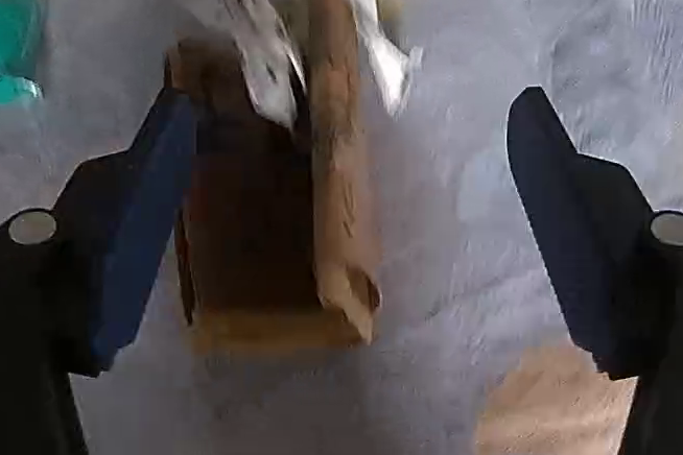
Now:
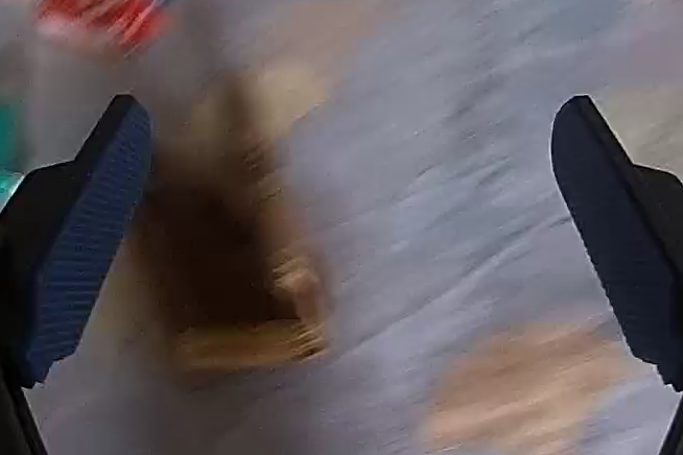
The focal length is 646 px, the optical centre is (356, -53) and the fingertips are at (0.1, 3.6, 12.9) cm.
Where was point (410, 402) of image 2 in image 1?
[462, 401]
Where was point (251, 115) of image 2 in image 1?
[311, 25]
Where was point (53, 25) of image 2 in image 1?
out of view
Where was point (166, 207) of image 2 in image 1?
[213, 143]
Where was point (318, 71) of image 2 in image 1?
out of view
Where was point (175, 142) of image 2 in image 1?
[224, 49]
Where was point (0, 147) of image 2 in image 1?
[16, 42]
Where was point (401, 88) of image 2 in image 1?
[490, 13]
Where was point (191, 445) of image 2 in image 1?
[212, 424]
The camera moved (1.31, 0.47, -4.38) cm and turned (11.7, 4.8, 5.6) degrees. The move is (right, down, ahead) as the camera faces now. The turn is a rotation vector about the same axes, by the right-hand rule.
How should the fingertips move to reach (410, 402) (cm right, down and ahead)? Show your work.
In image 1: (462, 401)
Lens distortion: large, but it has little effect on this depth
Without the rotation = (462, 401) rotated by (-11.7, -4.8, -5.6) degrees = (480, 612)
Parallax in y = 612 − 402 = 210 px
Pixels from centre = 612 − (-53) = 665 px
Depth = (focal length × move down − pixels from centre × move ahead) / parallax = (646 × 0.47 − 665 × (-4.38)) / 210 = (303.62 − (-2912.7)) / 210 = 3216.32 / 210 = 15.3 cm
Right of the camera ≈ 1.6 cm
Down from the camera ≈ 13.3 cm
Offset = (right, down, depth) − fingertips = (1.6, 13.3, 15.3) − (0.1, 3.6, 12.9) = (1.5, 9.7, 2.4) cm
Between the fingers? no
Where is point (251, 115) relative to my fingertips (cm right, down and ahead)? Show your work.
In image 1: (311, 25)
Lens distortion: too large to triangulate
Depth ≈ 24.5 cm
Right of the camera ≈ -4.1 cm
Down from the camera ≈ 6.6 cm
Offset = (right, down, depth) − fingertips = (-4.1, 6.6, 24.5) − (0.1, 3.6, 12.9) = (-4.2, 3.0, 11.6) cm
Between the fingers? no
